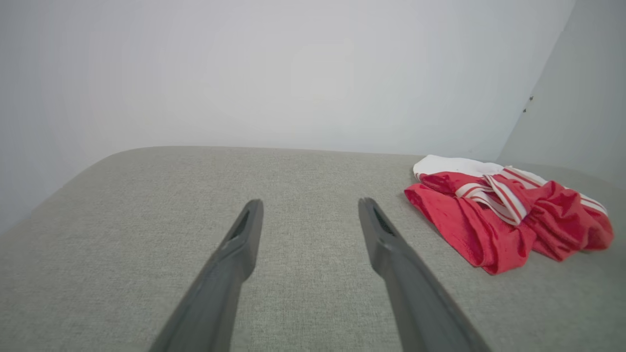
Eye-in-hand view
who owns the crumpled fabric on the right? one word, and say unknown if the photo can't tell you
unknown

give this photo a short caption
crumpled cloth beside a robot gripper

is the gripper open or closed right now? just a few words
it's open

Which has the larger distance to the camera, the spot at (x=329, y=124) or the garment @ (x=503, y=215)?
the spot at (x=329, y=124)

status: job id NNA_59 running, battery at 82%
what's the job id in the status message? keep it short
NNA_59

